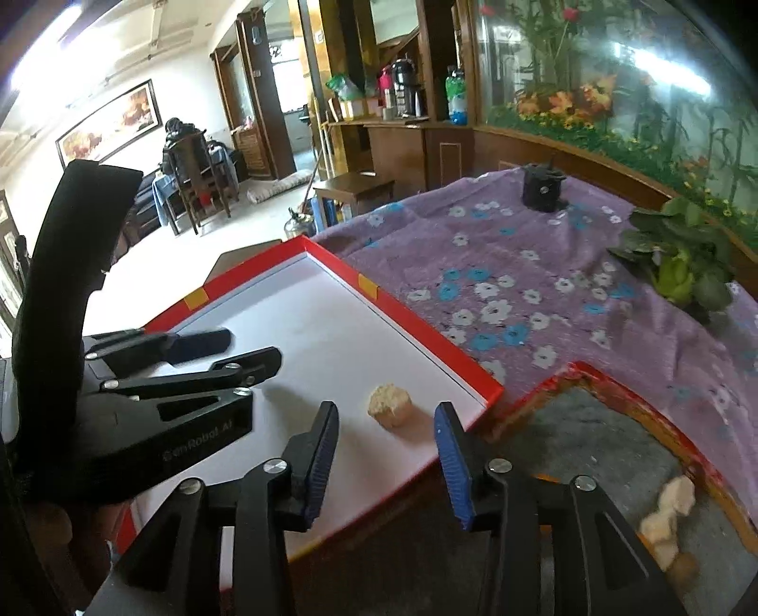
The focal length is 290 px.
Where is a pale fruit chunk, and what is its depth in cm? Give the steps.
Pixel: (389, 406)
Edges: (374, 390), (406, 420)
Size in pixels = sqrt((406 - 374)**2 + (420 - 390)**2) = 44 px
True size ~ 2.6 cm
Depth = focal length * true size / size in pixels = 290 * 2.6 / 44 = 17.1 cm
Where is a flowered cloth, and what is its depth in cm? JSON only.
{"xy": [521, 284], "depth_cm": 25.0}
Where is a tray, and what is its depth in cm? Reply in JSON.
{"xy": [474, 374], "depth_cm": 16.8}
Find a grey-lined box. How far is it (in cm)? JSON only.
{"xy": [611, 427], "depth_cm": 14.0}
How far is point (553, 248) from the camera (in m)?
0.287
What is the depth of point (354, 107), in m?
1.394
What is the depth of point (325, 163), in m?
1.805
